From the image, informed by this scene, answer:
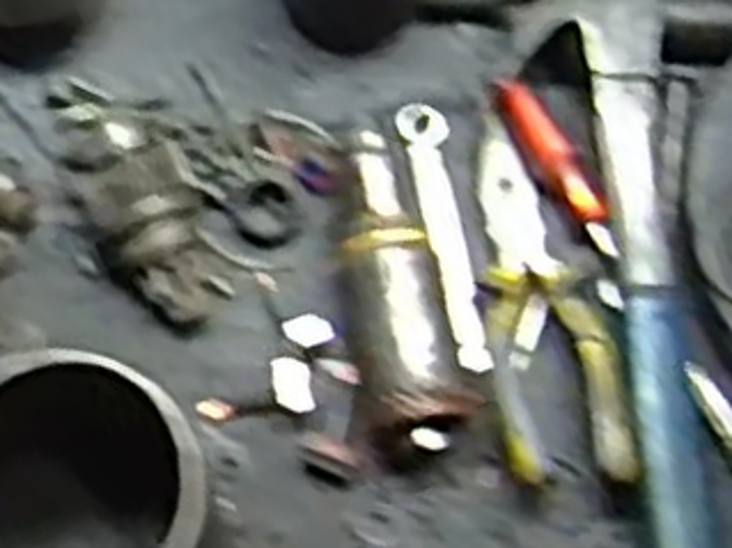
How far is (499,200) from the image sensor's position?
0.72 meters

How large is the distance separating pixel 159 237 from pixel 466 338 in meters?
0.15

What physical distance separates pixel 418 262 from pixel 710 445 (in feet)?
0.49

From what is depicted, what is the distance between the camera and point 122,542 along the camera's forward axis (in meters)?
0.66

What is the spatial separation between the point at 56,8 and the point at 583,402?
1.046 feet

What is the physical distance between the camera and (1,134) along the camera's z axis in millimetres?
729

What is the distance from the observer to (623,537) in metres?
0.67

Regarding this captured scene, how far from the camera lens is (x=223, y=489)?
0.68 meters

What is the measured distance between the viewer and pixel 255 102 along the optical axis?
745 millimetres

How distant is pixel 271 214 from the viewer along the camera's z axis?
0.72m

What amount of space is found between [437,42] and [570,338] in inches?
6.96

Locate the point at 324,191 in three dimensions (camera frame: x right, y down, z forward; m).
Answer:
(-0.020, -0.040, 0.727)

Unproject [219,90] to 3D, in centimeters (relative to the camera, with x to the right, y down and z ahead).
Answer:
(-7.3, -9.1, 74.4)

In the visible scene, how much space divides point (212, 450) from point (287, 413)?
4.0 centimetres

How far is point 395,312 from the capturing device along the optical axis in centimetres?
66.0

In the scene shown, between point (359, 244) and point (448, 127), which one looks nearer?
point (359, 244)

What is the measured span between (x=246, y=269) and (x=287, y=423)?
8.2 centimetres

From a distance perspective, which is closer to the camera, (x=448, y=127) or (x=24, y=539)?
(x=24, y=539)

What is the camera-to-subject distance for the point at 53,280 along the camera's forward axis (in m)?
0.71

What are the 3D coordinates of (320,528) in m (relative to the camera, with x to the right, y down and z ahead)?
(-0.021, 0.114, 0.675)
